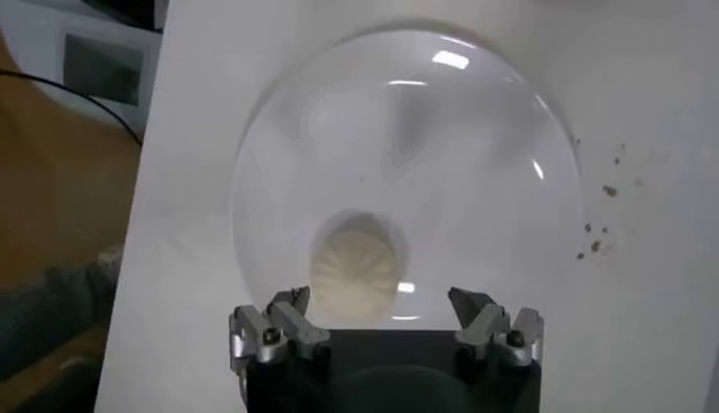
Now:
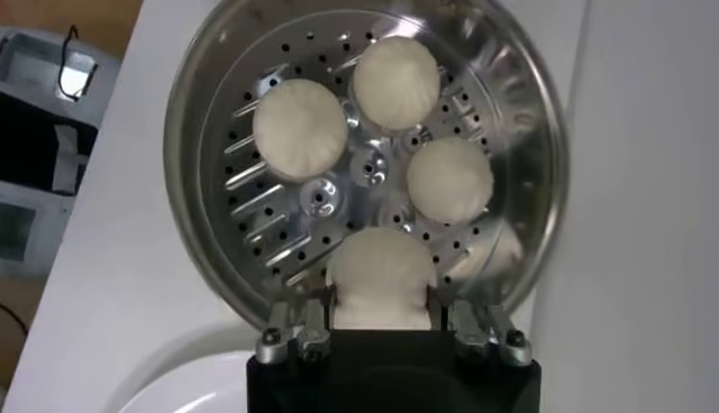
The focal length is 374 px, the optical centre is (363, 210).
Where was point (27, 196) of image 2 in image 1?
[132, 37]
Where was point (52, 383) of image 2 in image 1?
[193, 85]
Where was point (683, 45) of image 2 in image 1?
out of view
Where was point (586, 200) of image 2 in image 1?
out of view
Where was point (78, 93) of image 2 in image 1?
out of view
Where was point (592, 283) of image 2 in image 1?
out of view
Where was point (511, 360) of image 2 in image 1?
on the gripper
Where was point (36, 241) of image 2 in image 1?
[147, 88]
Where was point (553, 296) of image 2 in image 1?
out of view
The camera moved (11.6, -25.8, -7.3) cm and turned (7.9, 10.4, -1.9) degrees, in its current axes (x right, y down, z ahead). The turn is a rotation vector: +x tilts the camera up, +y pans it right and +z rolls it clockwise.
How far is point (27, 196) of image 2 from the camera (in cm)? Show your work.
Match in image 1: (132, 37)
Lens distortion: small
Without the rotation = (132, 37) rotated by (-7.9, -10.4, 1.9) degrees = (49, 68)
Parallax in y = 68 - 196 = -128 px
Pixels from centre = 68 - 210 = -142 px
Depth = (focal length · move down - pixels from centre · move ahead) / parallax = (374 · (-25.8) - (-142) · (-7.3)) / (-128) = (-9649.2 - 1036.6) / (-128) = -10685.8 / (-128) = 83.5 cm
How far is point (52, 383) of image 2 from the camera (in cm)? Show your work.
Match in image 1: (193, 85)
Lens distortion: small
Without the rotation = (193, 85) rotated by (-7.9, -10.4, 1.9) degrees = (115, 123)
Parallax in y = 123 - 383 = -260 px
Pixels from centre = 123 - 210 = -87 px
Depth = (focal length · move down - pixels from centre · move ahead) / parallax = (374 · (-25.8) - (-87) · (-7.3)) / (-260) = (-9649.2 - 635.1) / (-260) = -10284.3 / (-260) = 39.6 cm
